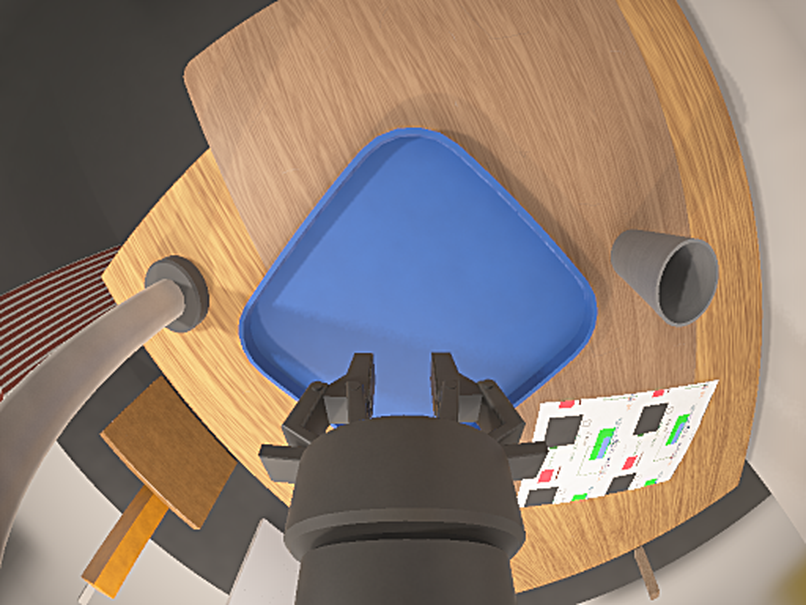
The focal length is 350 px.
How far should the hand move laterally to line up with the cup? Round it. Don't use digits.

Twenty-six centimetres to the right.

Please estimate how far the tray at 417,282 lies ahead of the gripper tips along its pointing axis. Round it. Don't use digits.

Seventeen centimetres.

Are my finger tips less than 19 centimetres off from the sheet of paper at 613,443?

No.

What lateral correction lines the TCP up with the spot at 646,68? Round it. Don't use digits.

Twenty-four centimetres to the right.

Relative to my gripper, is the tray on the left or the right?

Right.

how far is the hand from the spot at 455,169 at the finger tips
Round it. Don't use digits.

Twenty centimetres.

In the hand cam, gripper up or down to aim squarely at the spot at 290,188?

Up.

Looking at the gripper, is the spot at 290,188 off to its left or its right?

Left.

